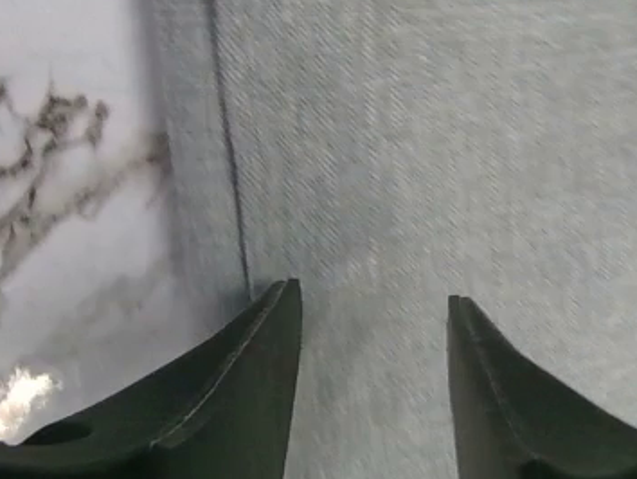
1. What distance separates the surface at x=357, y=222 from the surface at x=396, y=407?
5.8 centimeters.
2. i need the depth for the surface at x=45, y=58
13.4 centimeters.
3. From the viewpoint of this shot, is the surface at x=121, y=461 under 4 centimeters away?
No.
